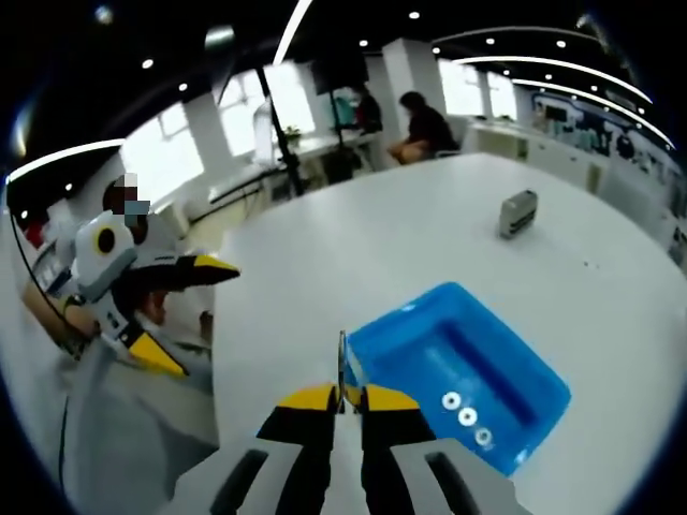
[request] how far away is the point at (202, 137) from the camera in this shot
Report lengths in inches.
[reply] 104.9 inches
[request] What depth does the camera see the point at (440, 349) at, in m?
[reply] 0.212 metres
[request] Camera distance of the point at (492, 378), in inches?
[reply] 6.6 inches
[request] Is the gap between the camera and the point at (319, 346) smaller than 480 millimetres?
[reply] yes
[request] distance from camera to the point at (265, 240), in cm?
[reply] 48.9 centimetres
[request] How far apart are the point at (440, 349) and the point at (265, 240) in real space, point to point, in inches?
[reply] 16.7 inches
